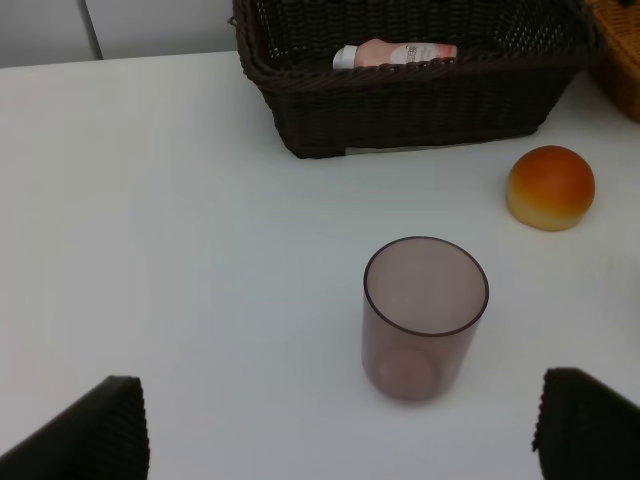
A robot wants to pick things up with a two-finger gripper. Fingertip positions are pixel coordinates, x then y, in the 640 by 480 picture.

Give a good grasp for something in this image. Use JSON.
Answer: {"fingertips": [[345, 290], [498, 327]]}

